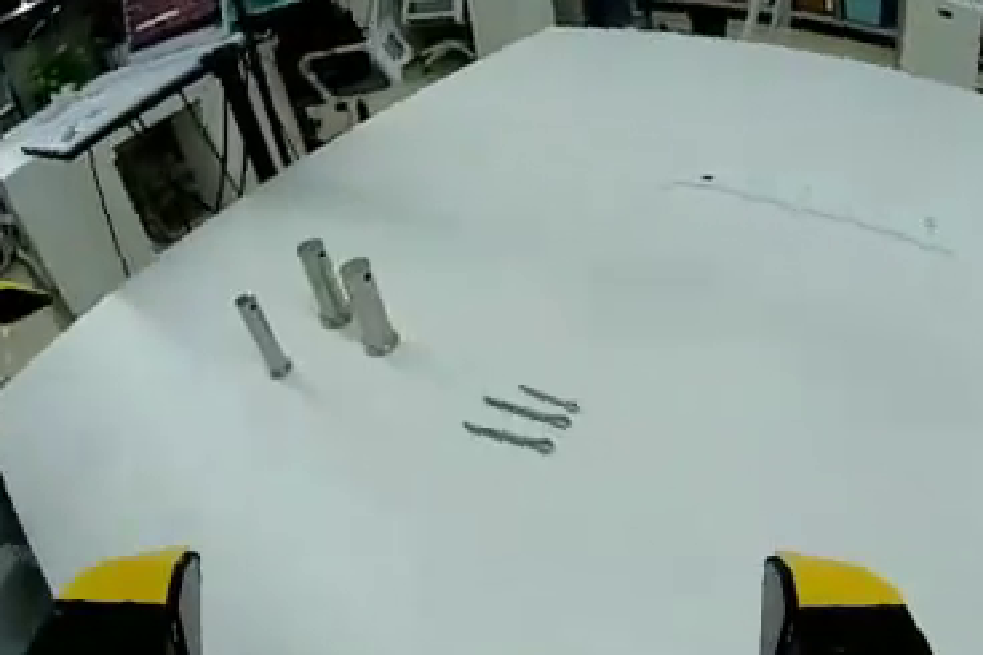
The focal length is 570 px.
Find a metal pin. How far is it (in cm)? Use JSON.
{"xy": [377, 332], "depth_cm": 35.7}
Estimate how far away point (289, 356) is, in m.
0.373
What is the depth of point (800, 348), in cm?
29.2
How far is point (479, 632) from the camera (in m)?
0.212
